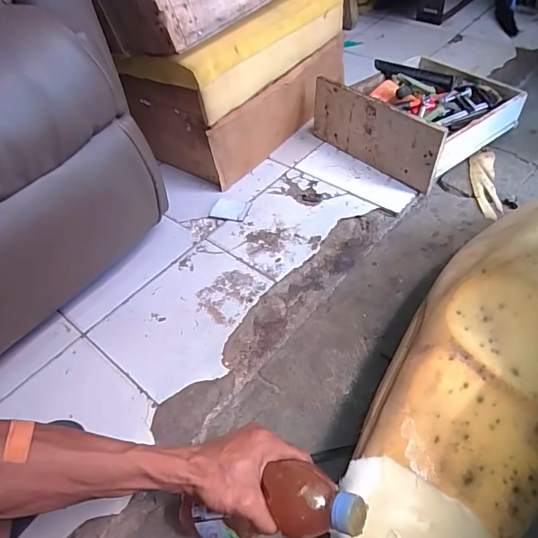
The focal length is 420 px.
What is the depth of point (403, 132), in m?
0.945
